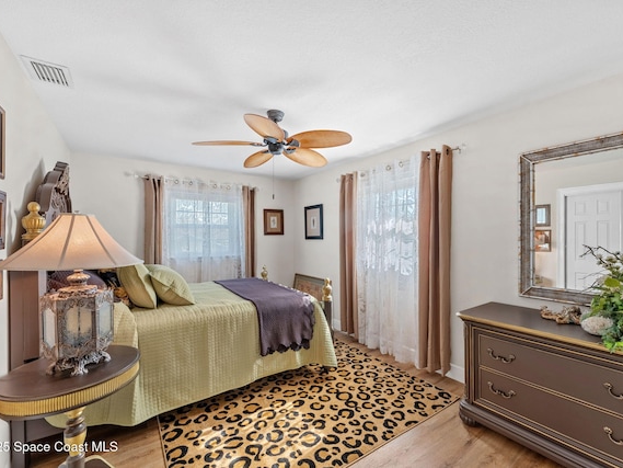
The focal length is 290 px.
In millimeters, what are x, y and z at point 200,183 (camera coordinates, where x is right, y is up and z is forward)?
(-1604, 734, 4227)

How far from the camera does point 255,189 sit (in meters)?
4.71

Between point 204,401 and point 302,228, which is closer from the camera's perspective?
point 204,401

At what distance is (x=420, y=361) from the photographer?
284 centimetres

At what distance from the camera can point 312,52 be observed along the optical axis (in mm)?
1602

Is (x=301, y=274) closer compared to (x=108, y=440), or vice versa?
(x=108, y=440)

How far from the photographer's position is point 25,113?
6.13 feet

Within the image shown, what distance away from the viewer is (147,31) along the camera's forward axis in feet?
4.76

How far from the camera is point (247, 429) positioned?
2.07 m

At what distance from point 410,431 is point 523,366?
0.88 meters

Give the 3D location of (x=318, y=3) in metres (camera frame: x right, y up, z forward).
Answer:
(0.03, 1.02, 1.27)

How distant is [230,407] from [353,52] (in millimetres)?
2691

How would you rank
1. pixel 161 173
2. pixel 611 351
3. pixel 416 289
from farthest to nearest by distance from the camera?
pixel 161 173 > pixel 416 289 > pixel 611 351

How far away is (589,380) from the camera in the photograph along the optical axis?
5.03ft

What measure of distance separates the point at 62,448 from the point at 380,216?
3.17 metres

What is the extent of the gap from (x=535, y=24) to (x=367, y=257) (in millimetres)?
2590

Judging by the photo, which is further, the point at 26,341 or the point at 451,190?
the point at 451,190

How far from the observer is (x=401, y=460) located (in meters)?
1.74

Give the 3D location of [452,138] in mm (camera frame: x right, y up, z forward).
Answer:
(1361, 915, 2710)

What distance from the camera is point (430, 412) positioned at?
2203 millimetres

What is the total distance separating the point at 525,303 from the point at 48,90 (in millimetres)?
3846

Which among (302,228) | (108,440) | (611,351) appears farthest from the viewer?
(302,228)

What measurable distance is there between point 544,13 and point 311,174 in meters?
3.52
